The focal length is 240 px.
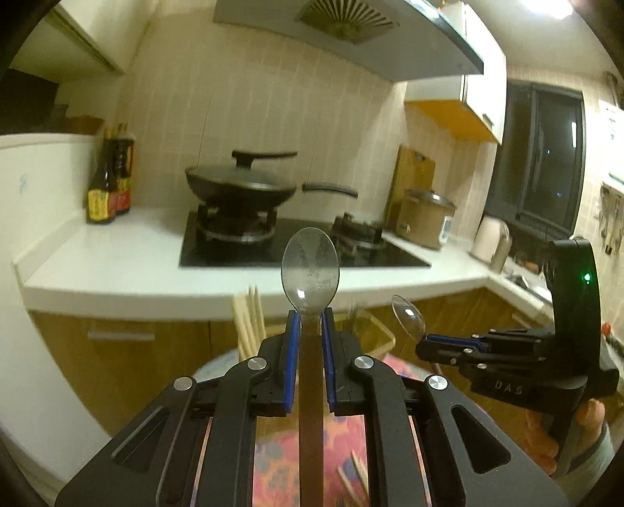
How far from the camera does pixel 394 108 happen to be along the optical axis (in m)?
0.98

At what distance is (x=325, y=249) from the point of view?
14.4cm

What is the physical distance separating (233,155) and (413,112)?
3.318 ft

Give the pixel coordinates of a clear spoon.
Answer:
[310,265]

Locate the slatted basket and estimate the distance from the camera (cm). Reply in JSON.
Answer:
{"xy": [376, 332], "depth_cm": 31.0}

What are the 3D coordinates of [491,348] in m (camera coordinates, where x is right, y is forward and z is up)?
(0.157, 0.155, -0.078)

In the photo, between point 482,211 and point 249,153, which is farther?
point 482,211

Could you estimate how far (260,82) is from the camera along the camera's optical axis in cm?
70.9

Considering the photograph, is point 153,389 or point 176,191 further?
point 176,191

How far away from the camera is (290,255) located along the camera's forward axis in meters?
0.14

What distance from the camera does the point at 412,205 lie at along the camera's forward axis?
97.9 centimetres

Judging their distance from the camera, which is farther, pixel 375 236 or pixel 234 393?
pixel 375 236

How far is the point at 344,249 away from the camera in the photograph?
2.060ft

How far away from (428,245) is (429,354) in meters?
0.93

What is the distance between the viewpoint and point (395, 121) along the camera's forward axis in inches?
39.92

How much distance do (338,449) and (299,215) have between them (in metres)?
0.90

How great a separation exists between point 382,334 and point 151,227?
60.9cm

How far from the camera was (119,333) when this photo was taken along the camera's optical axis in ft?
1.00

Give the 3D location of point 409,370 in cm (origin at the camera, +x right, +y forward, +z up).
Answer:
(20.0, 42.5, -22.9)
